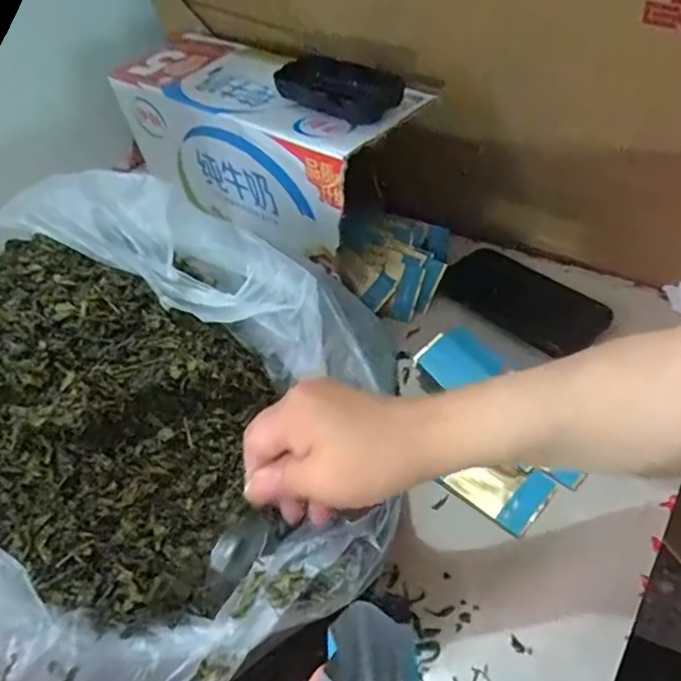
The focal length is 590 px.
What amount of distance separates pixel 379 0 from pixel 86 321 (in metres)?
0.346

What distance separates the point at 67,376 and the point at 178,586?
5.72 inches

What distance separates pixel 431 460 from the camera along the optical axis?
288 millimetres

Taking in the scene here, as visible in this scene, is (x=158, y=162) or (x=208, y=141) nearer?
(x=208, y=141)

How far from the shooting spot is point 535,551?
41.4 centimetres

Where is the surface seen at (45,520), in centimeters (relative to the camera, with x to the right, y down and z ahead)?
(-16.6, 10.1, 33.2)

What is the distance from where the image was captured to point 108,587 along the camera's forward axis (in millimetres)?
323

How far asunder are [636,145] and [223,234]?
32.5cm

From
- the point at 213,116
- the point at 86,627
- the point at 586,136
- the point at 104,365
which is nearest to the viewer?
the point at 86,627

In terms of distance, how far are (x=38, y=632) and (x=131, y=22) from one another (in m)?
0.804

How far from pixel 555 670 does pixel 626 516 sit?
0.119m

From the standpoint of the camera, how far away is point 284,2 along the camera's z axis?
21.70 inches

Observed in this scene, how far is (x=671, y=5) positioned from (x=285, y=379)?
0.334 metres

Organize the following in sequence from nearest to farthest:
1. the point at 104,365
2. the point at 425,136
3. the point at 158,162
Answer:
the point at 104,365
the point at 425,136
the point at 158,162

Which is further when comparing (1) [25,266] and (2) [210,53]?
(2) [210,53]

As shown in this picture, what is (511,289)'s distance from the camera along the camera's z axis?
0.579 meters

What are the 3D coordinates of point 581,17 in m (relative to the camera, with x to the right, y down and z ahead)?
(0.160, -0.215, 0.392)

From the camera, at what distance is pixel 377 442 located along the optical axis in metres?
0.289

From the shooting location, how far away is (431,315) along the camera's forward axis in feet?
1.918

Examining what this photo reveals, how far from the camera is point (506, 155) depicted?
0.542m

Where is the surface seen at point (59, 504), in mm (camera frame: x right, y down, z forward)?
(-163, 95, 341)

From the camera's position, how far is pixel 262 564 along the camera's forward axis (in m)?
0.329

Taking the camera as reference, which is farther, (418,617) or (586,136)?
(586,136)
